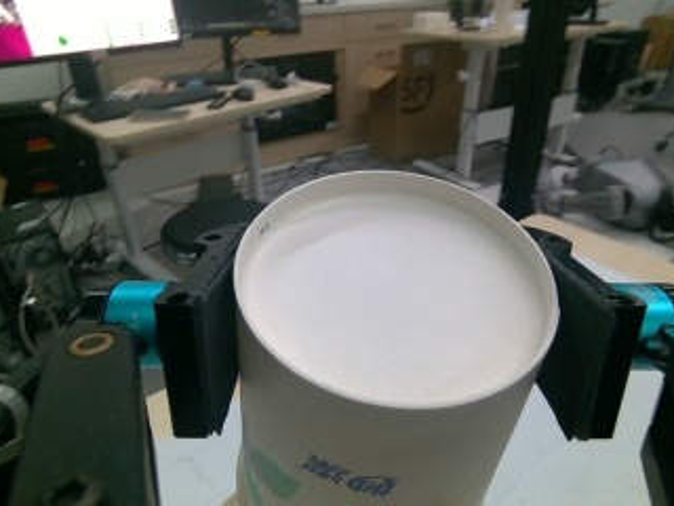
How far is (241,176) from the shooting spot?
8.313ft

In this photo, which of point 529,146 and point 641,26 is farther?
point 641,26

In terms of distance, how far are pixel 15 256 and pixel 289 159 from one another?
170.0 centimetres

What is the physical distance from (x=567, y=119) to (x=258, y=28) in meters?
1.827

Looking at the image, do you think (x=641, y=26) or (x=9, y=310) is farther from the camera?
(x=641, y=26)

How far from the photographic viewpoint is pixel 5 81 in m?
2.264

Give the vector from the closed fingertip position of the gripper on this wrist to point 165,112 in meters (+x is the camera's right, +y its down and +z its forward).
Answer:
(-0.514, -0.420, 1.228)

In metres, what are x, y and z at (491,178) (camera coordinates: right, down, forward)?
(0.813, -0.393, 2.397)

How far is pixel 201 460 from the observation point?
37.0 cm

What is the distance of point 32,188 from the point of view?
7.646 ft

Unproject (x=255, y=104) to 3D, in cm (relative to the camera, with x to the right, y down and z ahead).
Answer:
(-25.1, -46.1, 141.8)

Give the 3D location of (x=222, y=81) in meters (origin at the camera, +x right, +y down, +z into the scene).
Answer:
(-0.415, -0.621, 1.649)

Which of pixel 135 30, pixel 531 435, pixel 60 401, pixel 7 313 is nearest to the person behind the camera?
pixel 60 401

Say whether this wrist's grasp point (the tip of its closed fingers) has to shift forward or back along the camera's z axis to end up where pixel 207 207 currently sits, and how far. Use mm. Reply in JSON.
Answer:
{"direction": "forward", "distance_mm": 1172}

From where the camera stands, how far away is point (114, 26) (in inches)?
53.37

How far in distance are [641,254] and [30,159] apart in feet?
8.525

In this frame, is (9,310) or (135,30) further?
(135,30)

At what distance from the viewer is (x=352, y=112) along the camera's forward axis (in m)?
2.889

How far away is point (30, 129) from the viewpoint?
221.2 centimetres

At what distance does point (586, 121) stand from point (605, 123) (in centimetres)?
12.5

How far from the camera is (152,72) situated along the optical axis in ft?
6.805

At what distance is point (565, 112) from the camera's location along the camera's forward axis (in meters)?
2.492

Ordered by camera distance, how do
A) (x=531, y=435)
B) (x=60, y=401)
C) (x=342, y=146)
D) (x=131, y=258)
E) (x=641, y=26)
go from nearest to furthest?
(x=60, y=401) < (x=531, y=435) < (x=131, y=258) < (x=342, y=146) < (x=641, y=26)

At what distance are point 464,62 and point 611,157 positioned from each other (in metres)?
0.976

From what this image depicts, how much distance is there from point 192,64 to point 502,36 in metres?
1.399

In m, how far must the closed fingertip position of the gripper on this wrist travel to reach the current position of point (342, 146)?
2.930

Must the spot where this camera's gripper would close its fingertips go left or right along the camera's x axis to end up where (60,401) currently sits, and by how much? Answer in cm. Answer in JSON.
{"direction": "left", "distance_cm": 4.4}
